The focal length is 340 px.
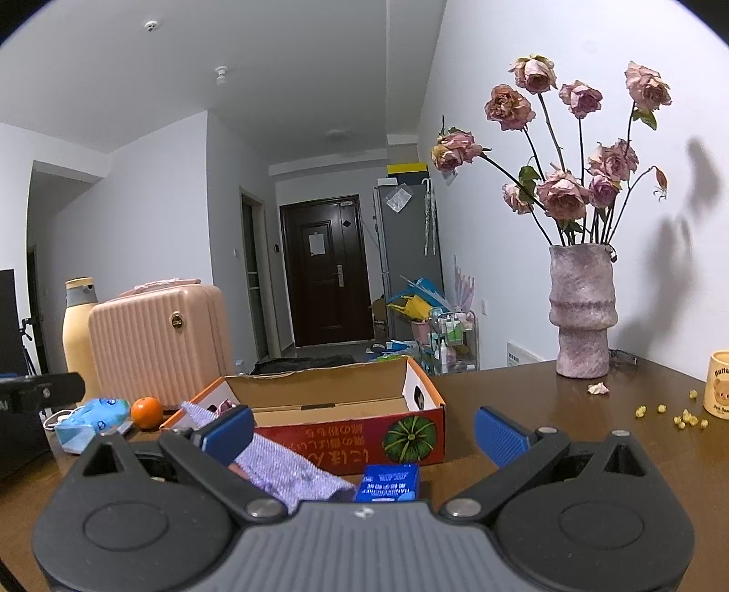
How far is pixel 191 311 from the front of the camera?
0.54 meters

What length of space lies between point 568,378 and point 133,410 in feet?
2.57

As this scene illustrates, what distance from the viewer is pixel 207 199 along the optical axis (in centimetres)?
257.7

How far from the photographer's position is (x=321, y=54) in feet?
6.30

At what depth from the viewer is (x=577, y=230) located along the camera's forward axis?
0.47 meters

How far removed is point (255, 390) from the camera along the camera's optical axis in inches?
22.05

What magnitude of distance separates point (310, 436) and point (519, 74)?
1.938ft

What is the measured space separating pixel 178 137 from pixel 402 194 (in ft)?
7.31

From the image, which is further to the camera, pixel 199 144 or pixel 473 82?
pixel 199 144

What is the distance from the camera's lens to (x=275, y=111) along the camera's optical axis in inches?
108.74

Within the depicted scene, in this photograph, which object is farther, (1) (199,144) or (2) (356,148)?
(2) (356,148)

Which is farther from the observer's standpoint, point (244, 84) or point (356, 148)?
point (356, 148)

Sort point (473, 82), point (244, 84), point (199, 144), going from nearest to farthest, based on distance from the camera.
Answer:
point (473, 82) < point (244, 84) < point (199, 144)

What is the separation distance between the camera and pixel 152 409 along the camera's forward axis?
499mm

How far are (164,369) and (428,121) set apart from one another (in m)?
2.90

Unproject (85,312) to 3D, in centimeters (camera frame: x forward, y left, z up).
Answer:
(57.7, 63.7, 3.6)

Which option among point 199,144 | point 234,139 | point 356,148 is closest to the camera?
point 199,144

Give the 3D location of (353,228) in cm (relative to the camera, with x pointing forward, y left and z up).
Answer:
(472.8, 17.5, 143.1)

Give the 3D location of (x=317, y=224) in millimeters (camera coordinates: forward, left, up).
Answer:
(4733, 699, 1512)

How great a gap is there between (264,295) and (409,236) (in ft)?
6.59

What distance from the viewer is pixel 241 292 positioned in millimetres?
3335

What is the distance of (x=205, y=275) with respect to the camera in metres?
2.67

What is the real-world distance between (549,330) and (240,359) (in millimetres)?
2835
